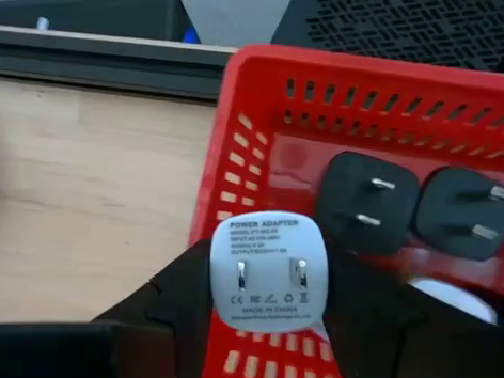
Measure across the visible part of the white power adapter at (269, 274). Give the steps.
True size ≈ 3.2 cm
Edges: (269, 211), (269, 332)
Size in pixels = 332 - 211 = 121 px
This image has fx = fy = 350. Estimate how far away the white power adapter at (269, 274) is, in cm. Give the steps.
Distance from the camera = focal length × true size / size in pixels = 350 × 3.2 / 121 = 9.3 cm
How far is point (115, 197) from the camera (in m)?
0.18
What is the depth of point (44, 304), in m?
0.18
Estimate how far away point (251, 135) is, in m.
0.13
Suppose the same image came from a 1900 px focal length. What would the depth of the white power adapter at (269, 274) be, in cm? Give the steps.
Distance from the camera = focal length × true size / size in pixels = 1900 × 3.2 / 121 = 50.2 cm
